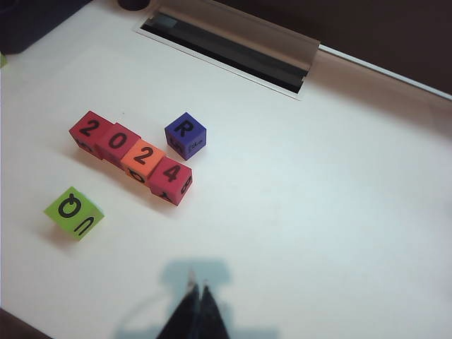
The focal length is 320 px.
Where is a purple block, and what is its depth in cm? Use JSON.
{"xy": [185, 135], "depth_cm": 53.6}
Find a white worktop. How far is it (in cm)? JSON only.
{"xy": [318, 177], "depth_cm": 57.7}
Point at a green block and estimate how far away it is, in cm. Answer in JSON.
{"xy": [74, 212], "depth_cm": 46.1}
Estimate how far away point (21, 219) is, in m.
0.500
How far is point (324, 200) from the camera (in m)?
0.559
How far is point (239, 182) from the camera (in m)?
0.560
